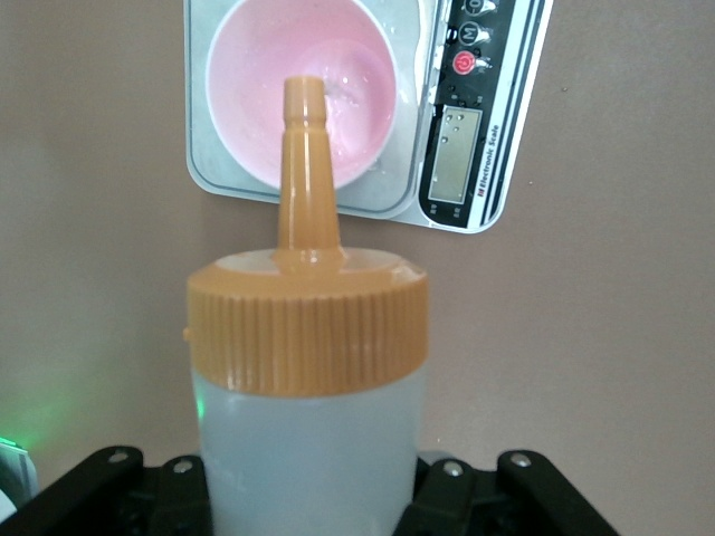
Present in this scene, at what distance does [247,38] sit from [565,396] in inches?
12.03

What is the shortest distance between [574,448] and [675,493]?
79mm

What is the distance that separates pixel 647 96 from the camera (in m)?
0.242

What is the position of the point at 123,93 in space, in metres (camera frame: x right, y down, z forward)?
(-0.168, -0.126, 0.305)

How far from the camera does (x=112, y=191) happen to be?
1.092 feet

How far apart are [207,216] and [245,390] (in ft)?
0.907

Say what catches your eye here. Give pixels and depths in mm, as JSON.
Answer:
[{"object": "sauce bottle", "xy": [307, 369], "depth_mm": 70}]

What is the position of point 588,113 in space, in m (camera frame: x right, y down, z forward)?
(0.133, -0.092, 0.251)

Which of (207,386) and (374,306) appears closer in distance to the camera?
(207,386)

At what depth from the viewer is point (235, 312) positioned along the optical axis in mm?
73

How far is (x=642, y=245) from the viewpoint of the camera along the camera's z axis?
268 mm

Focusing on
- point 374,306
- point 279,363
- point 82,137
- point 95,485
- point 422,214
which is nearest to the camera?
point 279,363

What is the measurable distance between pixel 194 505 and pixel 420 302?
8.50 inches

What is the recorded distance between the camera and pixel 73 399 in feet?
1.373

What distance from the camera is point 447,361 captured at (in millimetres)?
321

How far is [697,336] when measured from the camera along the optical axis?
0.279 metres

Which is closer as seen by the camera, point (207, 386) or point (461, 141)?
point (207, 386)

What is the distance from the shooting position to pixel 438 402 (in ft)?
1.097
